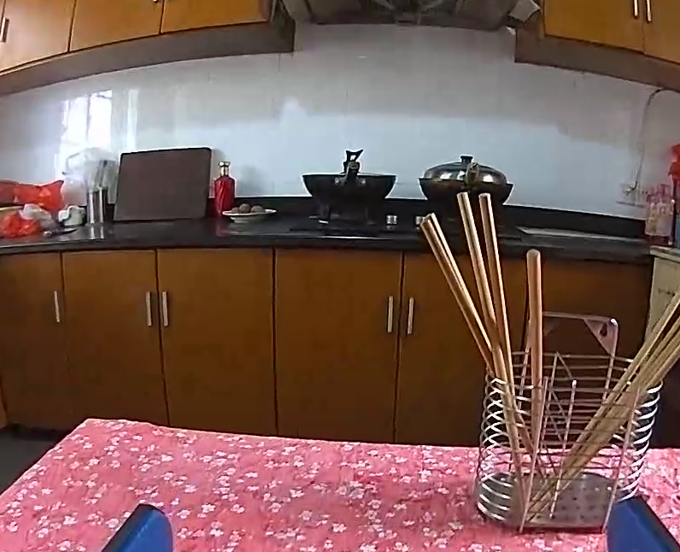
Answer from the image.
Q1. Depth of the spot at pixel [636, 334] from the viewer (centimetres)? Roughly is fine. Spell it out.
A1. one hundred forty-eight centimetres

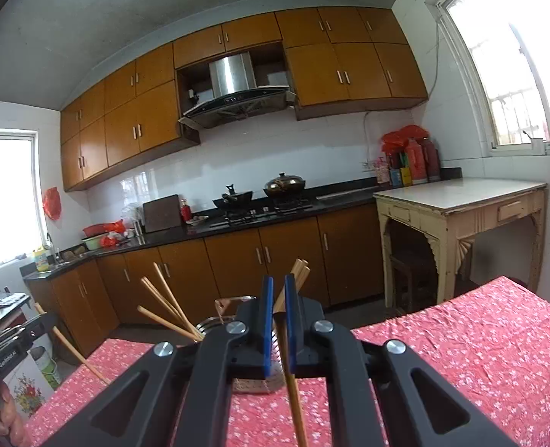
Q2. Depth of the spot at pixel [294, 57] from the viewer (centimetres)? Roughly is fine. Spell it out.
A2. one hundred forty-five centimetres

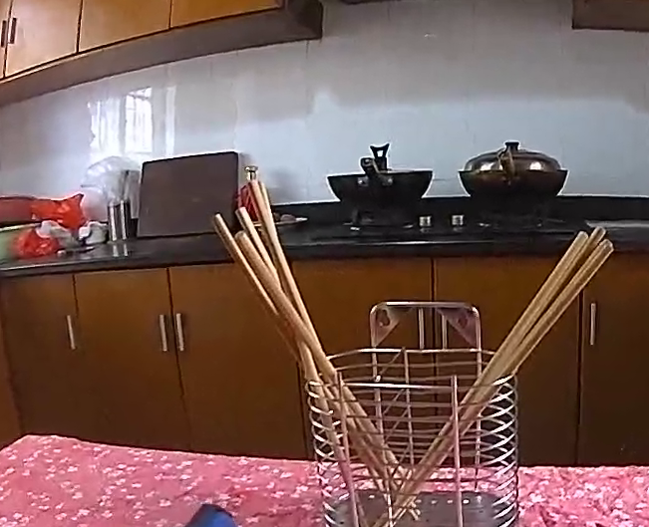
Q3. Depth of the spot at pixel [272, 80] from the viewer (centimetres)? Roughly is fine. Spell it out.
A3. two hundred twenty-one centimetres

